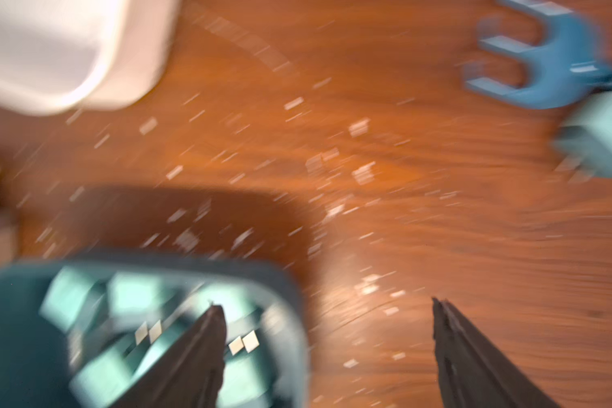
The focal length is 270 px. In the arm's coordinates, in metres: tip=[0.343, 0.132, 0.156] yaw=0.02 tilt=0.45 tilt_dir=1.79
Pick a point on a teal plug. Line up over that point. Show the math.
Teal plug: pixel (609, 137)
Spot straight below the gripper: (336, 225)
Offset right in the picture ≈ 0.185 m
Offset up in the picture ≈ 0.068 m
Picture right, in the arm's axes = (cos(yaw), sin(yaw)) = (cos(0.02), sin(0.02)) = (1.000, 0.020)
Picture up, in the arm's axes = (-sin(yaw), cos(yaw)) = (-0.020, 1.000)
Move = offset right · picture right + offset up · picture up = 0.185 · (1.000, 0.020) + 0.068 · (-0.020, 1.000) = (0.184, 0.072) m
New position = tip + move = (0.343, 0.132) + (0.184, 0.072) = (0.527, 0.204) m
Distance to move = √(0.184² + 0.072²) = 0.198 m
Lined up before moving (within 0.02 m)? 0.198 ≥ 0.02, so no
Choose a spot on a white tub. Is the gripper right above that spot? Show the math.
White tub: pixel (50, 1)
Spot straight below the gripper: (336, 225)
Offset right in the picture ≈ -0.253 m
Offset up in the picture ≈ 0.181 m
Picture right, in the arm's axes = (cos(yaw), sin(yaw)) = (cos(0.02), sin(0.02)) = (1.000, 0.020)
Picture up, in the arm's axes = (-sin(yaw), cos(yaw)) = (-0.020, 1.000)
Move = offset right · picture right + offset up · picture up = -0.253 · (1.000, 0.020) + 0.181 · (-0.020, 1.000) = (-0.257, 0.176) m
New position = tip + move = (0.343, 0.132) + (-0.257, 0.176) = (0.086, 0.308) m
Distance to move = √((-0.257)² + 0.176²) = 0.311 m
Lined up (within 0.02 m)? 0.311 ≥ 0.02, so no
